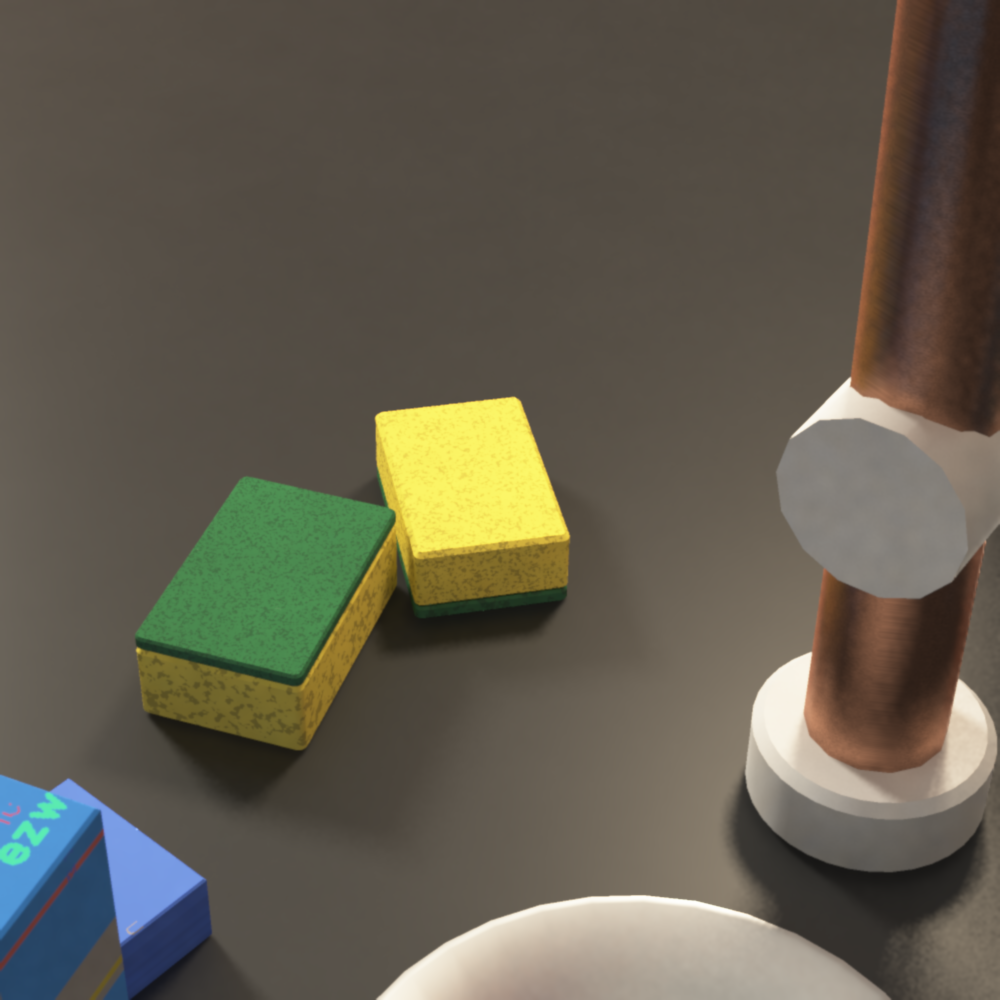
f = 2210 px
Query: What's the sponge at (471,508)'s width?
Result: 2.5 inches
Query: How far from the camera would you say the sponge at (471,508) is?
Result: 34.7 inches
